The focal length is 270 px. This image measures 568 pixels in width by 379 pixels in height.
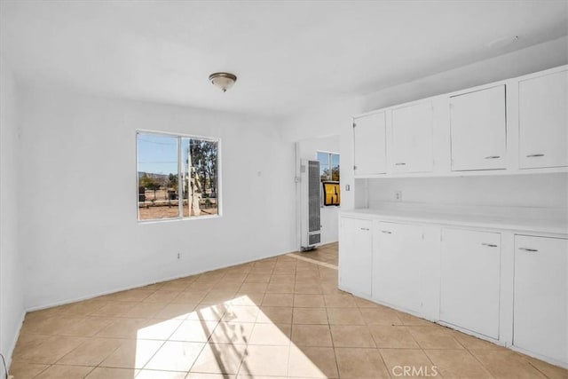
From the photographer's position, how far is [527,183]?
7.88ft

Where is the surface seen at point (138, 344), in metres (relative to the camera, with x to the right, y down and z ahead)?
(-1.23, 1.31, 2.26)

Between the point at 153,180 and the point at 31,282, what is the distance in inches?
67.8

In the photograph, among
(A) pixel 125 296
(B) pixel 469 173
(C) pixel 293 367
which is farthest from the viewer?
(A) pixel 125 296

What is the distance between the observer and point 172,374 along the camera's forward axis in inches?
74.8

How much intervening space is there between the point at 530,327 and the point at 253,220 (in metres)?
3.67

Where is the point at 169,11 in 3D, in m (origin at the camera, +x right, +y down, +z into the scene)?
(-0.77, -1.21, 1.81)

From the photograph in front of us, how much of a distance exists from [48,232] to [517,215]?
4849mm

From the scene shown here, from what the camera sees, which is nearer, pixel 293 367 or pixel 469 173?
pixel 293 367

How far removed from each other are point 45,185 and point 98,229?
725 mm

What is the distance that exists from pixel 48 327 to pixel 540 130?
465cm

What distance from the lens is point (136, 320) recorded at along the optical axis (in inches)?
105

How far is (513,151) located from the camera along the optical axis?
2.23 m

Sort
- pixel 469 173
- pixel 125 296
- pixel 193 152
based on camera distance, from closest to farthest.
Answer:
pixel 469 173
pixel 125 296
pixel 193 152

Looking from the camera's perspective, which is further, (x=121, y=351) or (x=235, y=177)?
(x=235, y=177)

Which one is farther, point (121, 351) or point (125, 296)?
point (125, 296)

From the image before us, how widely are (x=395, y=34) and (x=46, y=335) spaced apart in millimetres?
4006

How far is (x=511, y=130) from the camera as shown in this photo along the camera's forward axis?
88.0 inches

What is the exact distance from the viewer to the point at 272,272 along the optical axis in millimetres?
4086

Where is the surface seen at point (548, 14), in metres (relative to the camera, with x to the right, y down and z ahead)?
(1.92, -1.27, 1.94)

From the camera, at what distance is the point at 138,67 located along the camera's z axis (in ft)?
8.66

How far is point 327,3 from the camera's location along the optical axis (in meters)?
1.78

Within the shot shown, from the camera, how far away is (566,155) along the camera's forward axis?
2.00 metres
